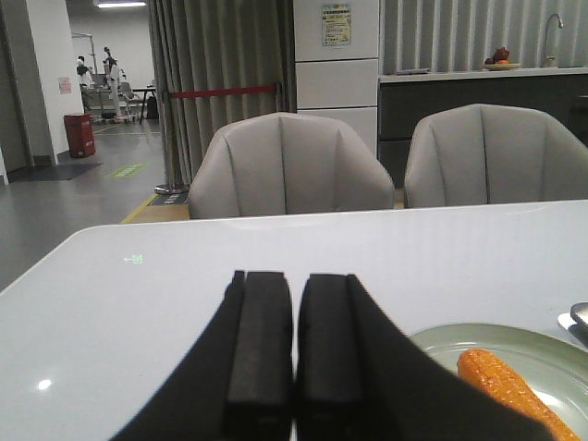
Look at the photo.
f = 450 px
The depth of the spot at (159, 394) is 72 millimetres.
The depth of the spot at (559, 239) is 710 millimetres.
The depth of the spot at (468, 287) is 578 millimetres.
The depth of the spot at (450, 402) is 69 millimetres.
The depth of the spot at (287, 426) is 75 millimetres.
